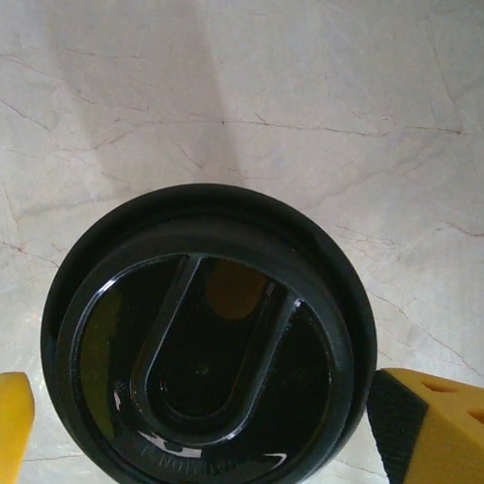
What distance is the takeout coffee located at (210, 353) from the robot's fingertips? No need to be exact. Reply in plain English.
Straight-line range from the fingertips to the takeout coffee located at (210, 353): 0.01 m.
